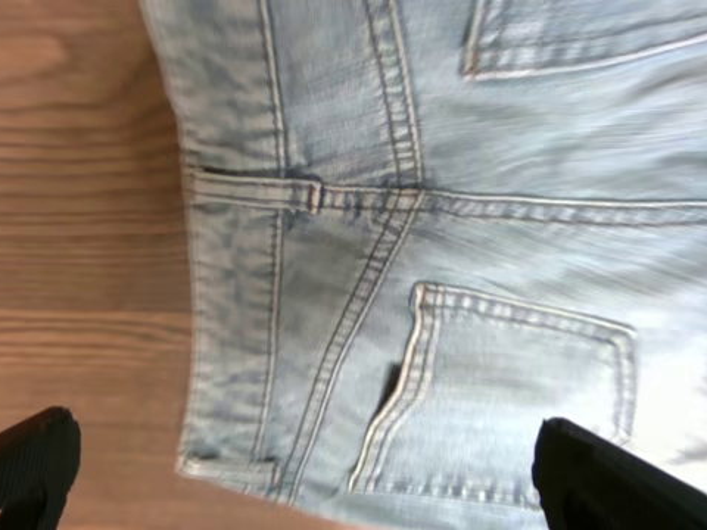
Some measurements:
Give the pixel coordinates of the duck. No duck in this image.
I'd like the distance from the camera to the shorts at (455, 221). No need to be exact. 0.21 m.
